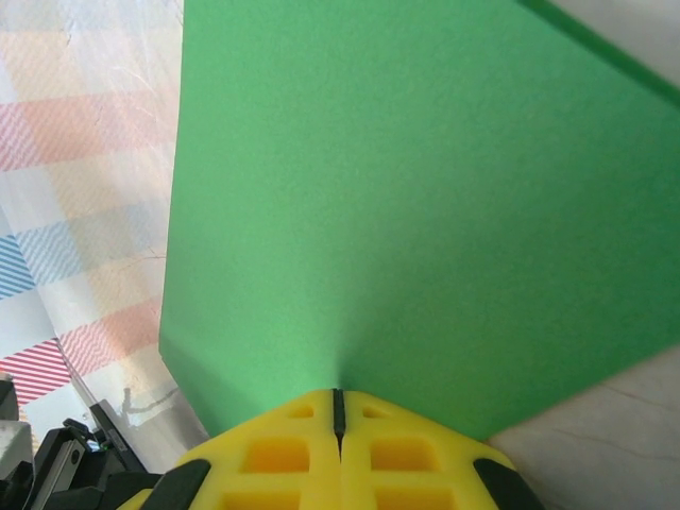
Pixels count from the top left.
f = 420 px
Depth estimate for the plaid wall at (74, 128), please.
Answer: Roughly 17.6 centimetres
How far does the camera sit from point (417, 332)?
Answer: Roughly 7.0 centimetres
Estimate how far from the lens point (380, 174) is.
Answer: Roughly 6.5 centimetres
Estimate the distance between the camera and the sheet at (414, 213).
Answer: Roughly 6.2 centimetres
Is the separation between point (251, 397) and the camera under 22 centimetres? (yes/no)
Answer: Yes
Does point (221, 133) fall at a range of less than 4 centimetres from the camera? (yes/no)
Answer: No
